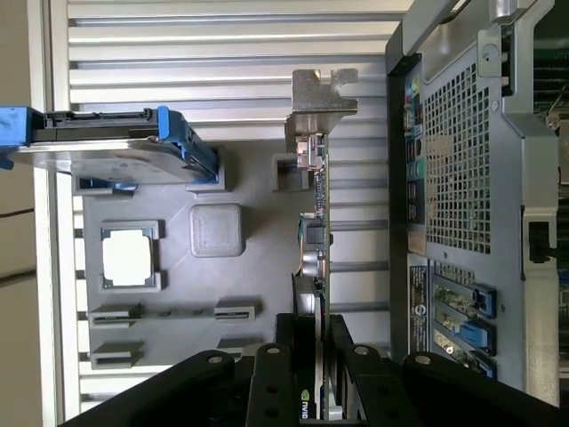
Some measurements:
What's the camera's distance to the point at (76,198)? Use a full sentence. From the viewpoint of this photo, the point at (76,198) is 13.0in away.
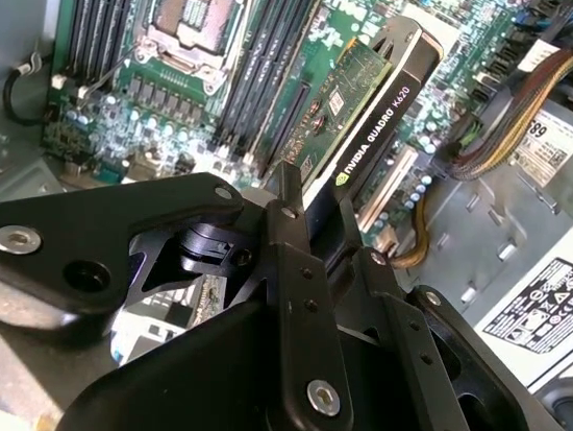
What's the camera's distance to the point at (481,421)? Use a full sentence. From the viewpoint of this photo, the point at (481,421) is 3.5in away.
